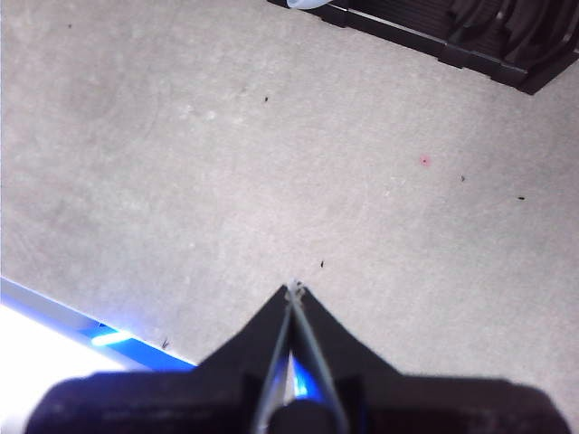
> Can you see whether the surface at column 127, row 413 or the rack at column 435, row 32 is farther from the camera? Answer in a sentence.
Between the surface at column 127, row 413 and the rack at column 435, row 32, the more distant from the lens is the rack at column 435, row 32.
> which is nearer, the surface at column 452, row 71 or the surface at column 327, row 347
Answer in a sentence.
Weighing the surface at column 452, row 71 against the surface at column 327, row 347 for camera distance, the nearer is the surface at column 327, row 347.
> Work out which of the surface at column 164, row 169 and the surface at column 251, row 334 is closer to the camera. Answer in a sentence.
In the comparison between the surface at column 164, row 169 and the surface at column 251, row 334, the closer to the camera is the surface at column 251, row 334.
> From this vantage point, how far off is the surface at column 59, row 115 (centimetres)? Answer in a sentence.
Seen from the camera, the surface at column 59, row 115 lies at a depth of 40.2 centimeters.
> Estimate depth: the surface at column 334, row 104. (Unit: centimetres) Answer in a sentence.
In camera coordinates, the surface at column 334, row 104 has a depth of 38.4 centimeters.
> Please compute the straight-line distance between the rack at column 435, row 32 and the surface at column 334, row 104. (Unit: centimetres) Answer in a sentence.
Between the rack at column 435, row 32 and the surface at column 334, row 104, the distance is 11.2 centimeters.
